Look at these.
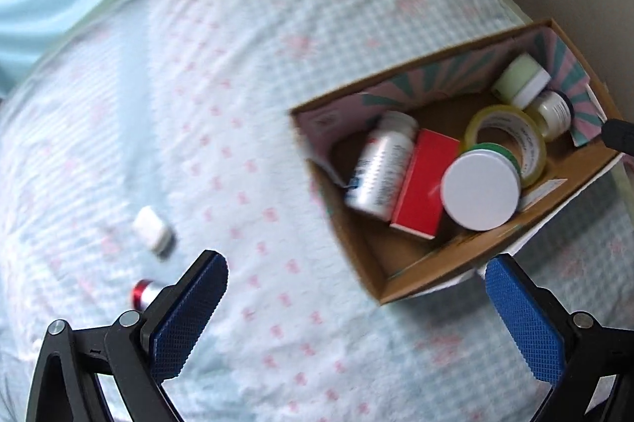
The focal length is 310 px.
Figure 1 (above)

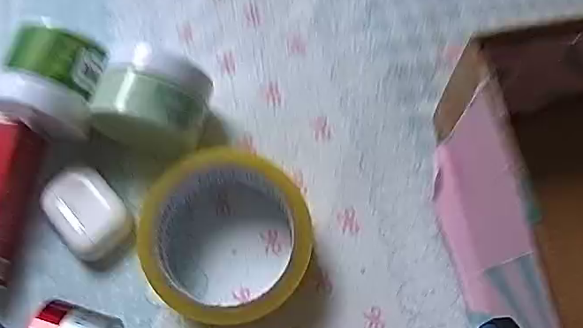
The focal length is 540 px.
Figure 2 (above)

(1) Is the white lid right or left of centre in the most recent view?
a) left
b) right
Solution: a
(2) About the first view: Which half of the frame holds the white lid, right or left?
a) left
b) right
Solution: b
